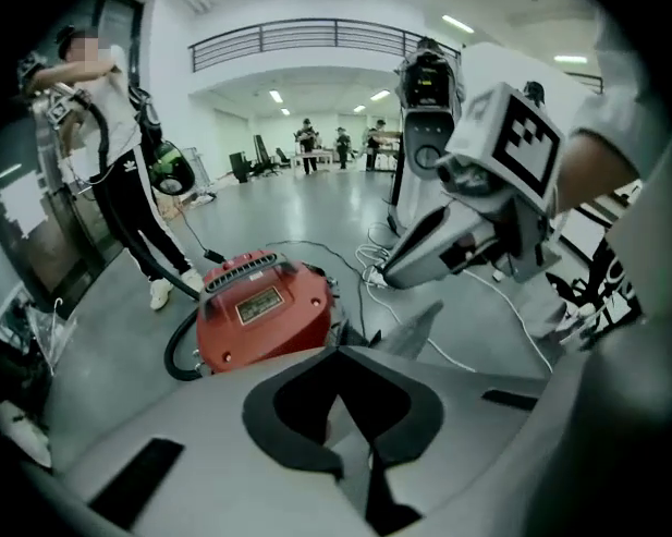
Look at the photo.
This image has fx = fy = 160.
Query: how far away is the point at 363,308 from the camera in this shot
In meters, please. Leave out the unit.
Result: 0.74
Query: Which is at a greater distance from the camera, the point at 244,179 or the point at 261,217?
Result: point at 244,179
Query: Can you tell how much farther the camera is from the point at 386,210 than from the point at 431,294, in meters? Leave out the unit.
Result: 0.85
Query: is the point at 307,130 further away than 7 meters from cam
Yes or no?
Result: No
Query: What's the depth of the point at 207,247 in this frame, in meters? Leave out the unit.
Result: 1.22
